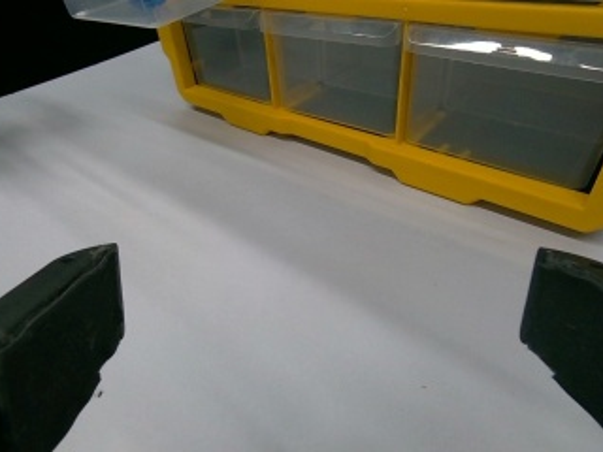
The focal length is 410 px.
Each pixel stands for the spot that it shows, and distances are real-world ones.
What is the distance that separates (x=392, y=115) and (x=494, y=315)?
15.4 centimetres

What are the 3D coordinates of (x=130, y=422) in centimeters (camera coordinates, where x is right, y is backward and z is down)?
(-7.6, -17.7, 8.8)

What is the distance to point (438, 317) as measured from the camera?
212 mm

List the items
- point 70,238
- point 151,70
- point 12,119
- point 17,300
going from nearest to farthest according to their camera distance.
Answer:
point 17,300
point 70,238
point 12,119
point 151,70

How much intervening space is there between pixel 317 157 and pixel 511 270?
17.2 centimetres

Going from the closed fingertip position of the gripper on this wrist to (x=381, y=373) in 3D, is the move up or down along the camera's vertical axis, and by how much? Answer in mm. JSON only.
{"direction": "down", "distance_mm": 61}

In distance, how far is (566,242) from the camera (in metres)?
0.248

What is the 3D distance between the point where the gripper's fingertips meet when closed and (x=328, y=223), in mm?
165

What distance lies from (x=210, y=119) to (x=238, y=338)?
275 mm

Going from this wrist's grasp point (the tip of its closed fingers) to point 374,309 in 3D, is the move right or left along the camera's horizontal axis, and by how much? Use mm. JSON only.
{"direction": "right", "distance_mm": 35}

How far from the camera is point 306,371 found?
192 millimetres

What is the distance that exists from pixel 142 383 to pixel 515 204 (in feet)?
0.772

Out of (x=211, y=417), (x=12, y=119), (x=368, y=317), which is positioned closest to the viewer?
(x=211, y=417)

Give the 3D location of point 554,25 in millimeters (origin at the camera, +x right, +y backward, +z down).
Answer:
(122, -202, -97)

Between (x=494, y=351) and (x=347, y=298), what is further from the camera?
(x=347, y=298)

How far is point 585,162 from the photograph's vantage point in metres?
0.233

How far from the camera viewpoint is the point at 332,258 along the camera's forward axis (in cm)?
25.0

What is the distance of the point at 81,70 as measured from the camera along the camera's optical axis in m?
0.593

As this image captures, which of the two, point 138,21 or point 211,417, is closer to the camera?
point 211,417

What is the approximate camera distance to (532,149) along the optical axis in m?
0.248

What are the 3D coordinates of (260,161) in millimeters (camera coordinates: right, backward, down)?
(-35, -347, -55)

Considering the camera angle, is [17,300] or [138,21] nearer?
[17,300]

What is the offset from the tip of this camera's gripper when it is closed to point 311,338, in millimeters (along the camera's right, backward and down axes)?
(2, -95, 50)

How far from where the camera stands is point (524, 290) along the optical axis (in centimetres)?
22.2

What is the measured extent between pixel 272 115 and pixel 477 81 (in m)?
0.173

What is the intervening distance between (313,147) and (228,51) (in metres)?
0.120

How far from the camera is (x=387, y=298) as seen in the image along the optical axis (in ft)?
0.736
